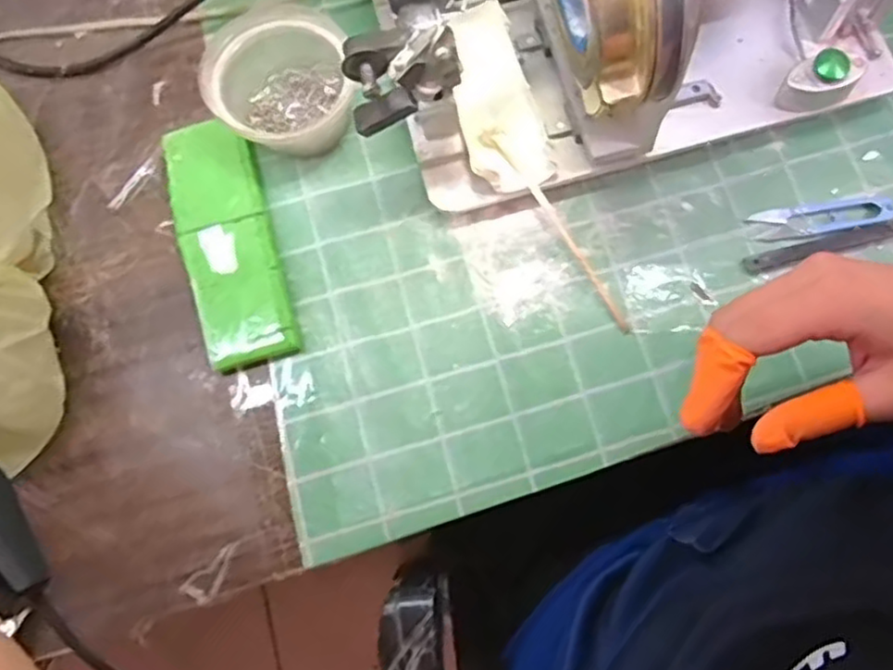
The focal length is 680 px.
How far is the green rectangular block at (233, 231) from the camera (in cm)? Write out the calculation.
Endpoints: (193, 125), (257, 364)
True size ≈ 16.8 cm
Apparent size = √((257 - 193)² + (364 - 125)²) = 247 px
Distance from the camera = focal length × true size / apparent size = 680 × 16.8 / 247 = 46.3 cm
